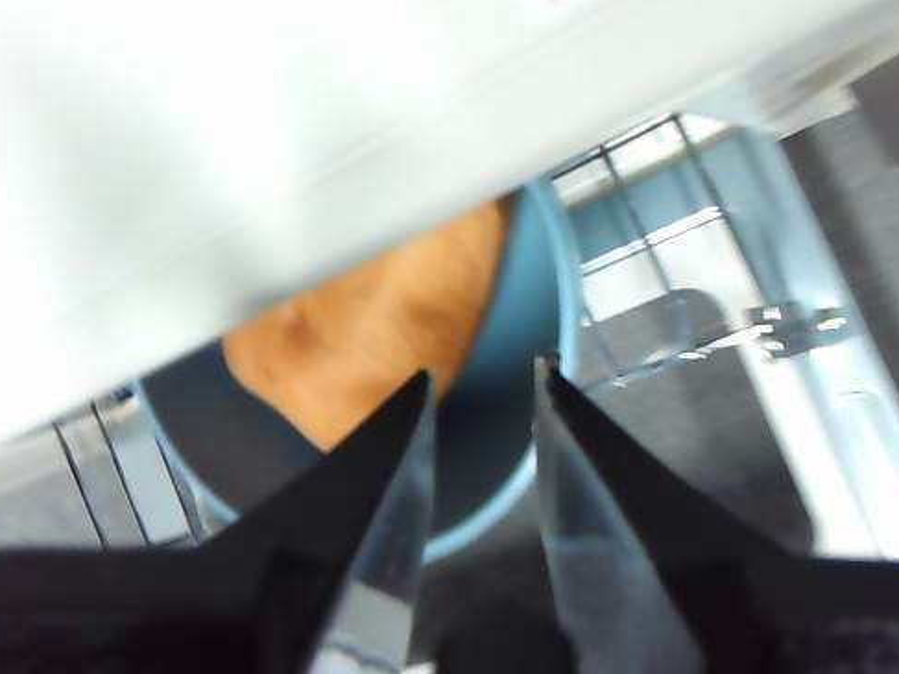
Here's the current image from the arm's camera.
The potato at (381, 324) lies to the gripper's left.
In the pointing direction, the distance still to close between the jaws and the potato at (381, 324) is 0.041 m.
